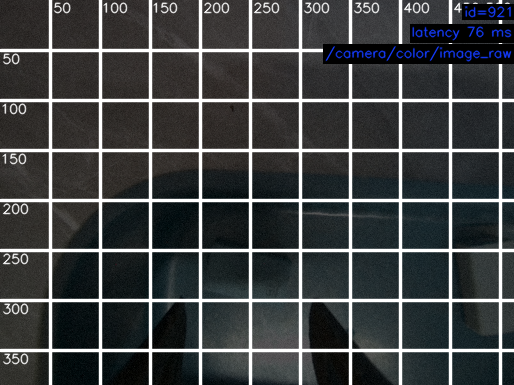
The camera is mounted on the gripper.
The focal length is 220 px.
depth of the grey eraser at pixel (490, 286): Approximately 0.118 metres.
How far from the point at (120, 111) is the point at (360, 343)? roughly 0.188 metres
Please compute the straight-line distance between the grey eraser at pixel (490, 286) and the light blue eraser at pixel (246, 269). They're about 0.127 metres apart.
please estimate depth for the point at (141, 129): It's 0.124 metres away.
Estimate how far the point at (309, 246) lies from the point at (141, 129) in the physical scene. That's roughly 0.116 metres.
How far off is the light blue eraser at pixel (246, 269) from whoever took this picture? I'd estimate 0.115 metres.
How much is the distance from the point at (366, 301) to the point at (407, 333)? The distance is about 0.029 metres.
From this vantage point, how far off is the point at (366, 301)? Looks like 0.126 metres.
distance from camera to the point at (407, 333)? Roughly 0.127 metres.
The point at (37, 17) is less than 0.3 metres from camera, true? Yes.
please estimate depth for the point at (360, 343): The camera is 0.127 metres from the point at (360, 343).
